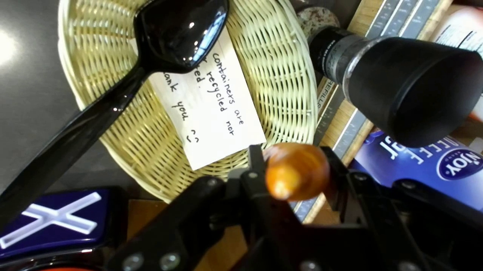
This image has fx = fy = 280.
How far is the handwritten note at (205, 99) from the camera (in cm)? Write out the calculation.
Physical span ≈ 8.0 cm
Edge pixels: (168, 115), (247, 83)
Span in the image = √((247 − 168)² + (115 − 83)²) = 85 px
Depth = focal length × physical span ÷ span in the image = 280 × 8.0 ÷ 85 = 26.4 cm
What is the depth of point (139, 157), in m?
0.245
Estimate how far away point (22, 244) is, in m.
0.219
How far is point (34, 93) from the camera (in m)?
0.225
